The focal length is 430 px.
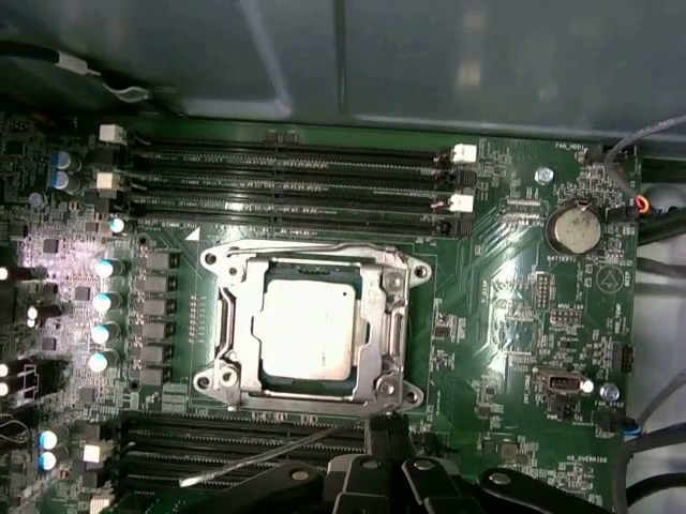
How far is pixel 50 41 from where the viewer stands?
0.452ft

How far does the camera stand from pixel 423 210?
0.611ft

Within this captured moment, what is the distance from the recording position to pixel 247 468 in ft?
0.612

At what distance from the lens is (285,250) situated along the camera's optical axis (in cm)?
18.8

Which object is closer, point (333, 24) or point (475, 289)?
point (333, 24)

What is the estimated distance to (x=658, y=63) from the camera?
122 millimetres

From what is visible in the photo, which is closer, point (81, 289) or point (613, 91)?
point (613, 91)

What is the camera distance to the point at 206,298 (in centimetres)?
19.1

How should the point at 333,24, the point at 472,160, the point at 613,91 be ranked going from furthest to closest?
the point at 472,160 → the point at 613,91 → the point at 333,24

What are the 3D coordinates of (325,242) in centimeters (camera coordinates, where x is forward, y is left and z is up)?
(18.9, 0.7, 1.0)

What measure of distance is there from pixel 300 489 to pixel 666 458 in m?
0.198

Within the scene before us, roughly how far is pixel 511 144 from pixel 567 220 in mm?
41

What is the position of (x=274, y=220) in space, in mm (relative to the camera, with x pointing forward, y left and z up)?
(189, 29, 20)

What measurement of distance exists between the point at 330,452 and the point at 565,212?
0.147 m

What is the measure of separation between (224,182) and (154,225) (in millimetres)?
38

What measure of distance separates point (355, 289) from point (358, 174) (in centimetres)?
5.1

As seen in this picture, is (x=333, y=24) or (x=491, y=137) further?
(x=491, y=137)

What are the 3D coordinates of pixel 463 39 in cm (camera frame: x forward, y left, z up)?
(11.6, -3.4, 6.3)

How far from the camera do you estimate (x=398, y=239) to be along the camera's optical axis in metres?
0.189

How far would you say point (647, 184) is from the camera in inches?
8.04

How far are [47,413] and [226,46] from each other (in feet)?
0.589

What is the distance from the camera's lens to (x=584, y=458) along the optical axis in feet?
0.617

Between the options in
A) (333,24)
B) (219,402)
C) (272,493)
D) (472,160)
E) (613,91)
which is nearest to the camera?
(272,493)
